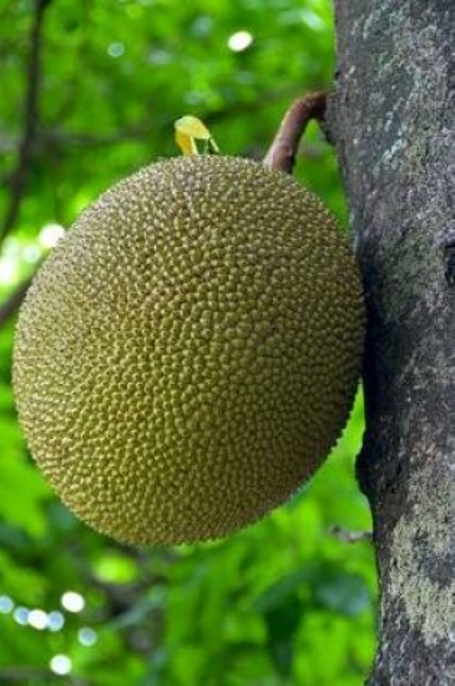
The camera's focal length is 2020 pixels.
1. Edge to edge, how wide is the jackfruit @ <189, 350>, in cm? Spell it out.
thirty centimetres
